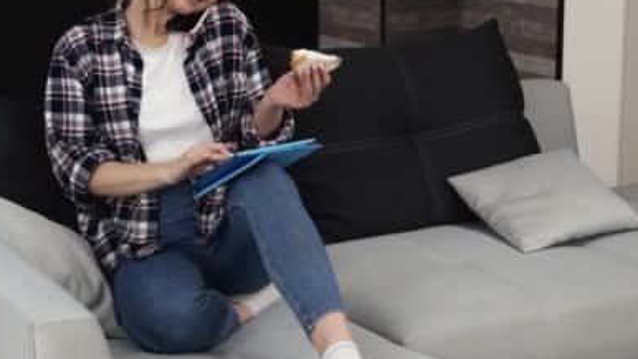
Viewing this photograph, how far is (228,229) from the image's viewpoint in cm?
290

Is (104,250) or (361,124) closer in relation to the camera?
(104,250)

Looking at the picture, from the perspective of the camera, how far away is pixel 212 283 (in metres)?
3.03

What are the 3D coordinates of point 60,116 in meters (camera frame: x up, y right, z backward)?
(0.12, -0.49, -2.91)

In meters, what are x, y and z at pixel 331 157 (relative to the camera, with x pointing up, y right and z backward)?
(0.05, 0.03, -3.56)

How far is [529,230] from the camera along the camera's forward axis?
3.47m

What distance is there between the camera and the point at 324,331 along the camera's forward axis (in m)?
2.68

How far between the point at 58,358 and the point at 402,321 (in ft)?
3.21

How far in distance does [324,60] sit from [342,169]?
670 millimetres

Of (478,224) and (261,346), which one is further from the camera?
(478,224)

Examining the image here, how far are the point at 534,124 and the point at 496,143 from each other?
0.27 metres

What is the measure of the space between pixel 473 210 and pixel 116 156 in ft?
3.38

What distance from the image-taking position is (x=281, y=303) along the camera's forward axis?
10.0ft

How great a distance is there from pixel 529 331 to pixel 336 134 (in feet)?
2.49

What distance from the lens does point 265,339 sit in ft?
9.44

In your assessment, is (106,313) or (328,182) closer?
(106,313)

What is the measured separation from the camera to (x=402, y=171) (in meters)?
3.63

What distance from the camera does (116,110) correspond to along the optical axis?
9.68 feet

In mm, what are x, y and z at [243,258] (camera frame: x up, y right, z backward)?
(-151, -143, -2944)

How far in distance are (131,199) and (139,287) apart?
0.69ft

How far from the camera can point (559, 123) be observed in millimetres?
3998
